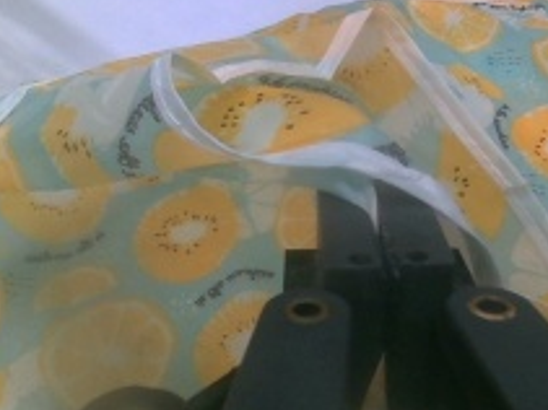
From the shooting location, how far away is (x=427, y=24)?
29.9 centimetres

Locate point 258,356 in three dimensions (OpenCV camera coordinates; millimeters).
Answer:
(-2, 17, 63)

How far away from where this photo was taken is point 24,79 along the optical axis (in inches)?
13.01

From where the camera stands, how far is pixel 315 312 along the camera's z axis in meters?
0.072

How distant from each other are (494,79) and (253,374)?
0.257 m

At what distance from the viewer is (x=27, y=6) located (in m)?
0.372

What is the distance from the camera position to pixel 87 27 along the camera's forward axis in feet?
1.153

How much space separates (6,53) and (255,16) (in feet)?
0.497

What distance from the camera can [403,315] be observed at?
0.079 m

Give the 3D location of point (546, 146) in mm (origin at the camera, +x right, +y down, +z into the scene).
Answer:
(125, -27, 249)

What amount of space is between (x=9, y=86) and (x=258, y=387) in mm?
320

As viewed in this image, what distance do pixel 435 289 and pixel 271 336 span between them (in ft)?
0.087

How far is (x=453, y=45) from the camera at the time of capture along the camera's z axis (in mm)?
291

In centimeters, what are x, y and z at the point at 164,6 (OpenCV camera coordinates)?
(-6.7, -12.5, 35.4)

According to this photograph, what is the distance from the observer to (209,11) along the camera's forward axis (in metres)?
0.345

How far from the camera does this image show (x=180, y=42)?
1.089 ft
